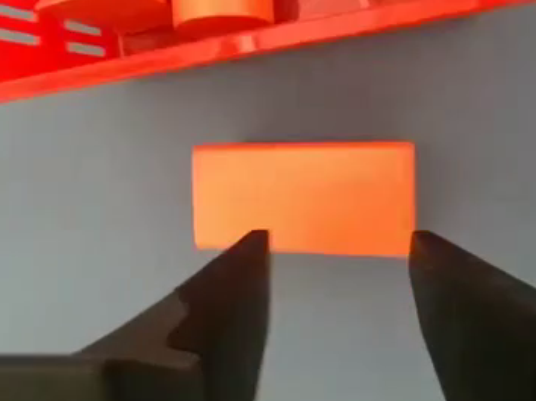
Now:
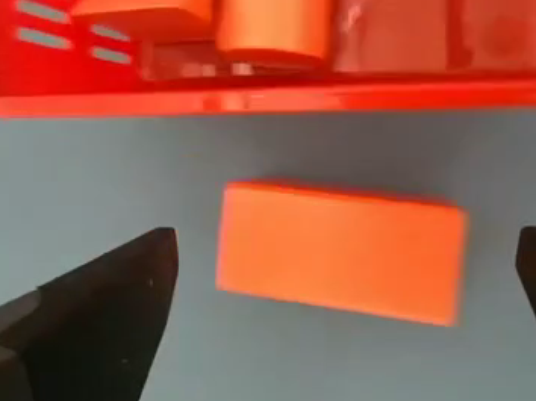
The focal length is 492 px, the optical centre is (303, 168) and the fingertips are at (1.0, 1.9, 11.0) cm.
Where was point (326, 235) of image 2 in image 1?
[285, 187]
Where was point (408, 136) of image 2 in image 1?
[364, 82]
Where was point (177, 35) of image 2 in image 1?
[143, 22]
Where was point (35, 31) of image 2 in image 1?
[6, 30]
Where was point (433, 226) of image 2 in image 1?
[385, 165]
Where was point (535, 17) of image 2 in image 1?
out of view
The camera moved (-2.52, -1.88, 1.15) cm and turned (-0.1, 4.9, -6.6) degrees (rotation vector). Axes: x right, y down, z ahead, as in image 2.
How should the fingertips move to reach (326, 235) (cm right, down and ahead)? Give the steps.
In image 1: (285, 187)
Lens distortion: small
With the camera's turn undone = (285, 187) rotated by (0.1, -4.9, 6.6) degrees = (241, 182)
Shift in x = 241 - 326 = -85 px
Pixels from centre = 241 - 303 = -62 px
Depth = (focal length * move right - pixels from centre * move ahead) / shift = (492 * (-2.52) - (-62) * 1.15) / (-85) = (-1239.84 - (-71.3)) / (-85) = -1168.54 / (-85) = 13.7 cm
Right of the camera = (x - centre x) * depth / focal length = (326 - 303) * 13.7 / 492 = 0.6 cm
Down from the camera = (y - centre y) * depth / focal length = (235 - 168) * 13.7 / 492 = 1.9 cm
From the fingertips = (right, down, depth) - fingertips = (0.6, 1.9, 13.7) - (1.0, 1.9, 11.0) = (-0.4, 0.0, 2.7) cm
Between the fingers? no
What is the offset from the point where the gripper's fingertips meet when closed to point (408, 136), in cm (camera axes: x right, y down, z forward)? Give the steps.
In image 1: (364, 82)
Lens distortion: small
With the camera's turn undone = (364, 82) rotated by (0.1, -4.9, 6.6) degrees = (331, 87)
Shift in x = 331 - 408 = -77 px
Pixels from centre = 331 - 303 = 28 px
Depth = (focal length * move right - pixels from centre * move ahead) / shift = (492 * (-2.52) - 28 * 1.15) / (-77) = (-1239.84 - 32.2) / (-77) = -1272.04 / (-77) = 16.5 cm
Right of the camera = (x - centre x) * depth / focal length = (408 - 303) * 16.5 / 492 = 3.5 cm
Down from the camera = (y - centre y) * depth / focal length = (136 - 168) * 16.5 / 492 = -1.1 cm
From the fingertips = (right, down, depth) - fingertips = (3.5, -1.1, 16.5) - (1.0, 1.9, 11.0) = (2.5, -3.0, 5.5) cm
Between the fingers? no
